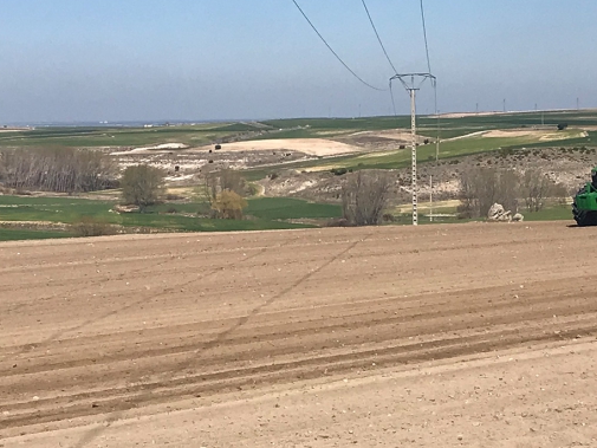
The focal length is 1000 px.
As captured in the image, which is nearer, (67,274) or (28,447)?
(28,447)

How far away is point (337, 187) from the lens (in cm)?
6482

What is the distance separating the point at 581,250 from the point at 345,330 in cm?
836

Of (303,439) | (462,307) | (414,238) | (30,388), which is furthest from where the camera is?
(414,238)

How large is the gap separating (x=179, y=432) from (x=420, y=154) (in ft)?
229

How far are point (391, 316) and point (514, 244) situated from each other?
813 cm

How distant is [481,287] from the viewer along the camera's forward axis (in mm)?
16418

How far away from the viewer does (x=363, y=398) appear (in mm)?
10296

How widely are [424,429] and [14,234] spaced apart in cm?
3213

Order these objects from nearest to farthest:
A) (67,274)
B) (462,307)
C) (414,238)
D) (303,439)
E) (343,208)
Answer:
(303,439) < (462,307) < (67,274) < (414,238) < (343,208)

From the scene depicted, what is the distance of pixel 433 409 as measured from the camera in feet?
32.1

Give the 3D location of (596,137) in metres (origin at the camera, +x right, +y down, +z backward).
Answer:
(22.82, -6.61, -75.35)

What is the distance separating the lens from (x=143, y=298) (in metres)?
16.6

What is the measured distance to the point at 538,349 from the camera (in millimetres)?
12215

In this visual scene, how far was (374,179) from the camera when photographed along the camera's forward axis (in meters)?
52.3

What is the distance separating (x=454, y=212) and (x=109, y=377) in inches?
1618

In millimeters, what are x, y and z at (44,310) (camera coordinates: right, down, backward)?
(-3955, 1346, -15877)

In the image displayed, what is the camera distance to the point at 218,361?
12.2 m

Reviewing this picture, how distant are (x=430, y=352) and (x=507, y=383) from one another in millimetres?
1829

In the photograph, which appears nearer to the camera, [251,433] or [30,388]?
[251,433]

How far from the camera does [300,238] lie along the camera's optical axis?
25154mm

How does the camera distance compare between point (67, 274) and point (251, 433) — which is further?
point (67, 274)

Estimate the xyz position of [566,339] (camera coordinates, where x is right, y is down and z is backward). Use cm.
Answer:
(345, 149, -1270)
